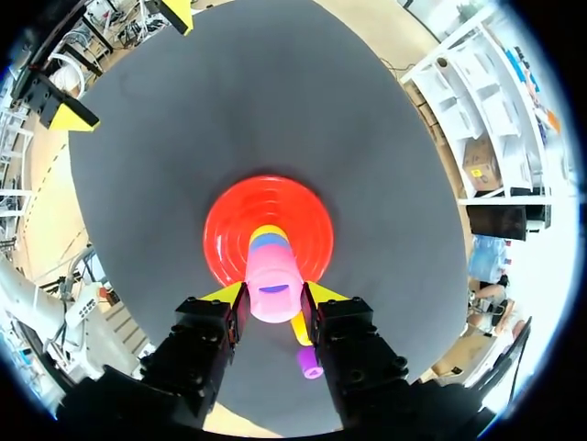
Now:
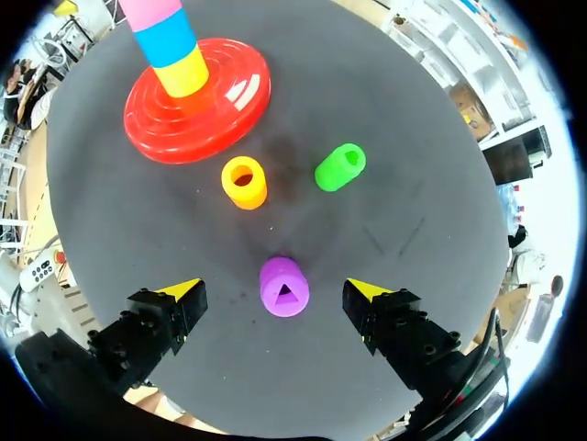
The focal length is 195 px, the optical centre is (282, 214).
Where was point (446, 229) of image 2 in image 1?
[408, 328]
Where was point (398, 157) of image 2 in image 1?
[393, 295]
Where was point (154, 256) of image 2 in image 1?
[238, 343]
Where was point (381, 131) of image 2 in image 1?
[390, 281]
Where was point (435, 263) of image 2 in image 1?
[393, 345]
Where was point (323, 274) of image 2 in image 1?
hidden
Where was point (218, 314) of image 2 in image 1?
[273, 367]
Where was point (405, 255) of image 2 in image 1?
hidden
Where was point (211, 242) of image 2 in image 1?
[277, 340]
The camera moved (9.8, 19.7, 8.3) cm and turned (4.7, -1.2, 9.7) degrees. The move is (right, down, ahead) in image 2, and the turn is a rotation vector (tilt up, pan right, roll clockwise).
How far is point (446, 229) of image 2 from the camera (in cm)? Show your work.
Match in image 1: (408, 328)
Lens distortion: too large to triangulate
Estimated depth ~ 18.7 cm
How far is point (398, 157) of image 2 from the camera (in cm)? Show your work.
Match in image 1: (393, 295)
Lens distortion: too large to triangulate
Estimated depth ~ 18.6 cm
